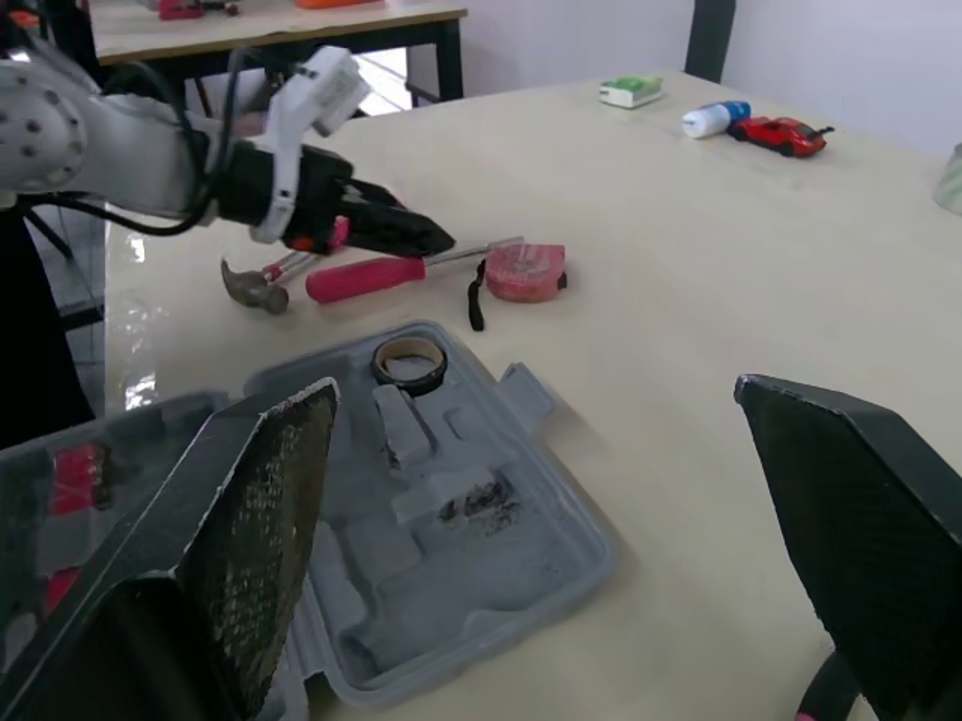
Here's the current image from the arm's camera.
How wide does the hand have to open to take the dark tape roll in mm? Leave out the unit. 44
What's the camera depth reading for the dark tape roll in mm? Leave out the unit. 352
